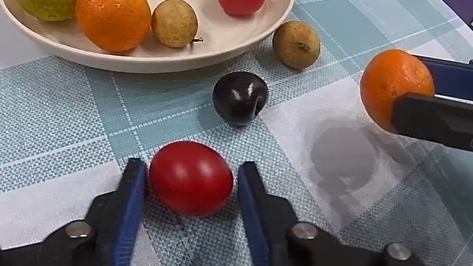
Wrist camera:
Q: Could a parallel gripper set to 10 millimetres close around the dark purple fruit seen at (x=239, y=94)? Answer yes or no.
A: no
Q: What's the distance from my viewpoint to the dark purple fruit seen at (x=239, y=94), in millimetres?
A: about 169 millimetres
